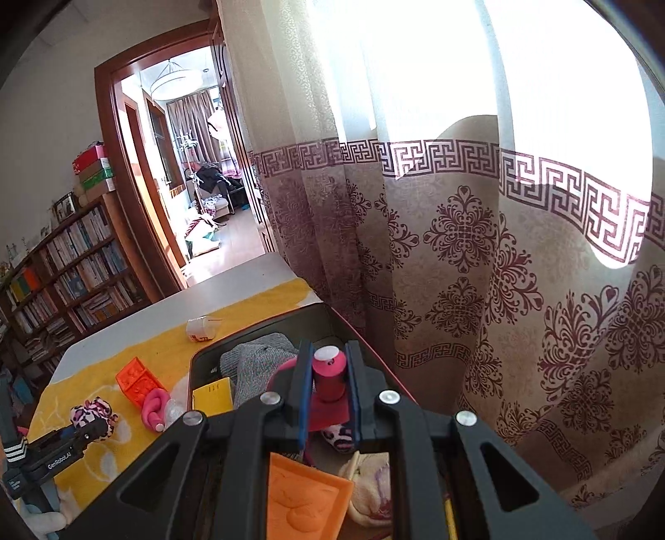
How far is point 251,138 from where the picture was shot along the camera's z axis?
395mm

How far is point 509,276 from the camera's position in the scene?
229 millimetres

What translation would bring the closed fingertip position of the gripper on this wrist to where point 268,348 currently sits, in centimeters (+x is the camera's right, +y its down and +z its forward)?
(-5.1, 1.9, 8.0)

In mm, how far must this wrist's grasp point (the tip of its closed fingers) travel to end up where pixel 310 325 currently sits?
182

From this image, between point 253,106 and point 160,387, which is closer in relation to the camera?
point 160,387

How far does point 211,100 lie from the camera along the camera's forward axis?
3.590 metres

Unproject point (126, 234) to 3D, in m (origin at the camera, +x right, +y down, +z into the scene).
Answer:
(-1.301, -0.321, 1.252)

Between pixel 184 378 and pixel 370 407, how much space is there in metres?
0.339

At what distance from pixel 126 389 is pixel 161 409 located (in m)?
0.058

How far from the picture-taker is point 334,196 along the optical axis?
1.397 ft

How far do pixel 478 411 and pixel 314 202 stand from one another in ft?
1.548

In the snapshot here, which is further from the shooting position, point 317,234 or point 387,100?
point 317,234

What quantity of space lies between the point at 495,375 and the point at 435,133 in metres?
0.350

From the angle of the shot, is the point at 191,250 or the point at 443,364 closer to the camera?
the point at 443,364

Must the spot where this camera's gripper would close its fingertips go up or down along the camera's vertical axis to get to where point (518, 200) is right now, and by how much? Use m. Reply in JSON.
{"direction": "up", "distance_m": 0.117}

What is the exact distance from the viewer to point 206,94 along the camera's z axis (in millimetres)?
3498

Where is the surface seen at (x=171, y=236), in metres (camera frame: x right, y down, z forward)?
(-1.734, -0.525, 2.433)

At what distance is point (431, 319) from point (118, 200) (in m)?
1.833

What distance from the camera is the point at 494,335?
27.8cm

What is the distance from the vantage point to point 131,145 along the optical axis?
3.938ft

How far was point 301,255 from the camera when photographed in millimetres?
510

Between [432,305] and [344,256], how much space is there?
0.191m

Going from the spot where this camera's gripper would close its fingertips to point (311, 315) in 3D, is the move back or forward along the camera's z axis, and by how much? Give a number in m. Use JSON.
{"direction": "forward", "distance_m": 0.174}

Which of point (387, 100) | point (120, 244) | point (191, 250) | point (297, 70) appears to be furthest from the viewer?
point (191, 250)

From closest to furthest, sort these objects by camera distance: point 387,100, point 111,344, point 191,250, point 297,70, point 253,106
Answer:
point 387,100, point 297,70, point 253,106, point 111,344, point 191,250

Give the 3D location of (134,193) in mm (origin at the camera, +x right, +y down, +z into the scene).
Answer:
(-1268, -593, 1252)

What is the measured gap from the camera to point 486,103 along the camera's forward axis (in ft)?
0.709
